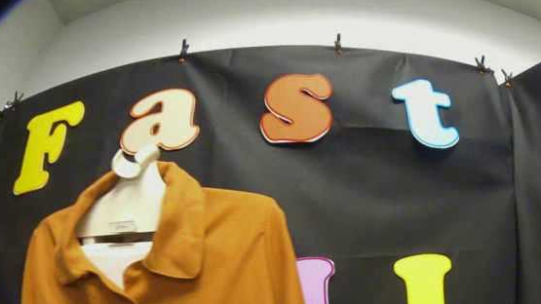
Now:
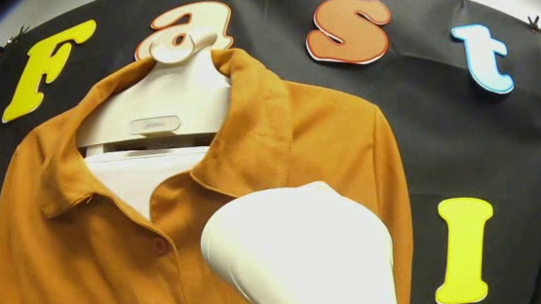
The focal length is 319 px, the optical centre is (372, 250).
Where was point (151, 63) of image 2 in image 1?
[116, 177]
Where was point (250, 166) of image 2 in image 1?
[176, 256]
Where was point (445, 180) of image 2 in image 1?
[399, 241]
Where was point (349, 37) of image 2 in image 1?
[296, 116]
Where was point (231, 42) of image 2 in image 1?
[196, 132]
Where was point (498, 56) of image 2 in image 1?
[441, 108]
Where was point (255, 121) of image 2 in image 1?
[179, 224]
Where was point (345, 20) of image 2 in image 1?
[292, 100]
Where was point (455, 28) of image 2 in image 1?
[396, 89]
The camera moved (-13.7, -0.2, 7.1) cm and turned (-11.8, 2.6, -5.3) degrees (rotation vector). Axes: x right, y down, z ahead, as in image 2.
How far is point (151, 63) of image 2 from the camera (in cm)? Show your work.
Match in image 1: (116, 177)
Lens distortion: too large to triangulate
Depth by eye ≈ 19.1 cm
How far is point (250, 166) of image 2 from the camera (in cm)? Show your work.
Match in image 1: (176, 256)
Lens distortion: too large to triangulate
Depth by eye ≈ 22.5 cm
